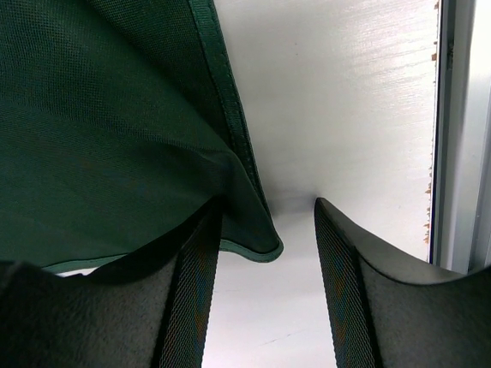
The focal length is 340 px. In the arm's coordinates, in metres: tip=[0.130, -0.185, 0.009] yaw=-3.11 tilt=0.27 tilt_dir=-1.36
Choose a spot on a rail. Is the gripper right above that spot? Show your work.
Rail: at (480, 128)
Spot straight below the gripper: (267, 205)
Gap right in the image ≈ 0.081 m
Gap up in the image ≈ 0.039 m
Image right, in the arm's axes = (cos(yaw), sin(yaw)) = (cos(-3.11), sin(-3.11)) = (-1.000, -0.032)
Image up, in the arm's axes = (-sin(yaw), cos(yaw)) = (0.032, -1.000)
Move = gap right * image right + gap up * image up = 0.081 * (-1.000, -0.032) + 0.039 * (0.032, -1.000) = (-0.080, -0.042) m
Target = tip + move = (0.130, -0.185) + (-0.080, -0.042) = (0.050, -0.227) m
Length of the move = sqrt((-0.080)^2 + (-0.042)^2) = 0.090 m
Lined up (within 0.02 m)? 0.090 >= 0.02, so no
